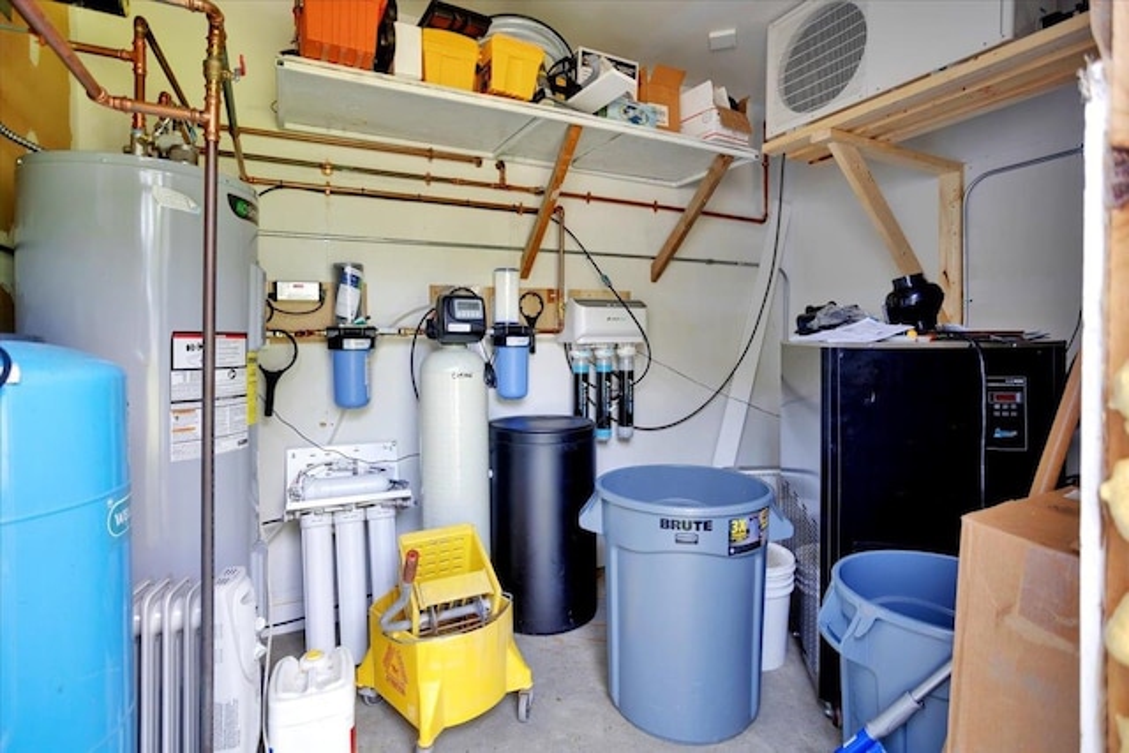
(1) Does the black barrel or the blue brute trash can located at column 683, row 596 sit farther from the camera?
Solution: The black barrel.
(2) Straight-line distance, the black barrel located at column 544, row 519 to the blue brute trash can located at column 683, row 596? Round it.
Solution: 0.9 m.
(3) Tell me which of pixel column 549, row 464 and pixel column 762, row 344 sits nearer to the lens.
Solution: Pixel column 549, row 464.
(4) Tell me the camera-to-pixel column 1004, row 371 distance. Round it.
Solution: 2.2 m.
